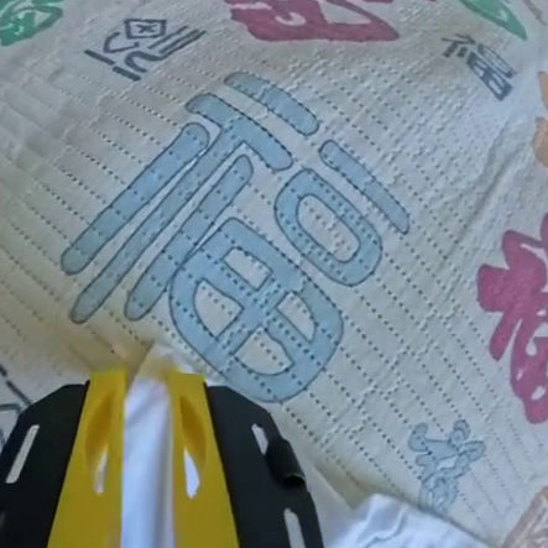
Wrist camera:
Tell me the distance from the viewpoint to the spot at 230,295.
~16.4 cm.
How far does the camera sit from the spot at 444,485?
~16.7 cm.
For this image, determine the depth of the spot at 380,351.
~17.4 cm.
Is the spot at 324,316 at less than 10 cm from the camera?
No.
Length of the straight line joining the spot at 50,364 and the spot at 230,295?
~9.5 cm.
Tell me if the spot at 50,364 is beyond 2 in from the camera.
Yes.
